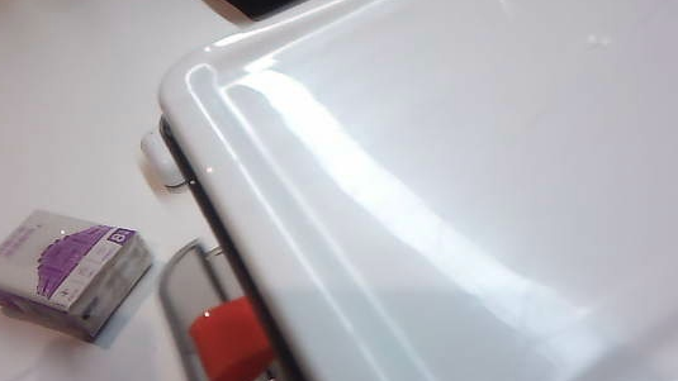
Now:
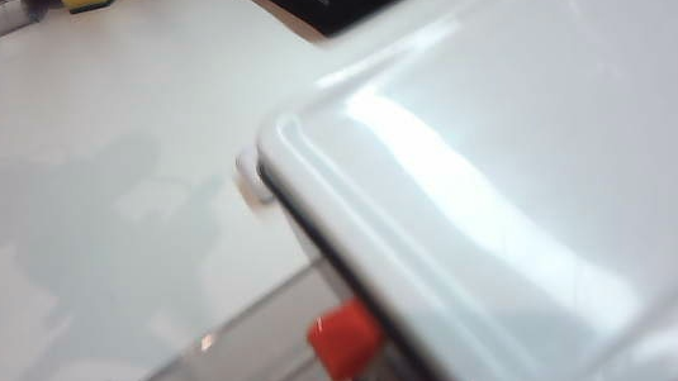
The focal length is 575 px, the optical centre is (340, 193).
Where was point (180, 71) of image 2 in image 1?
[89, 48]
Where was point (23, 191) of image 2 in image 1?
out of view
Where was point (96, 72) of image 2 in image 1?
out of view
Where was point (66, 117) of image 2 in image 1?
out of view
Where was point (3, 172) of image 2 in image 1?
out of view
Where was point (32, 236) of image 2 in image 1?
out of view
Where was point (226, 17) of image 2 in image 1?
out of view
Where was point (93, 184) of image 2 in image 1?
out of view
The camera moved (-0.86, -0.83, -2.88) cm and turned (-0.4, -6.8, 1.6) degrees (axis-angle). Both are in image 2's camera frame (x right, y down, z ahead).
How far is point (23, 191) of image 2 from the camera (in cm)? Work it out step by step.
Same point in image 1: out of view, so can't triangulate
Depth by eye ≈ 51.5 cm
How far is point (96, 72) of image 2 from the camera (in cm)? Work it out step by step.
Same point in image 1: out of view, so can't triangulate
Depth by eye ≈ 66.3 cm
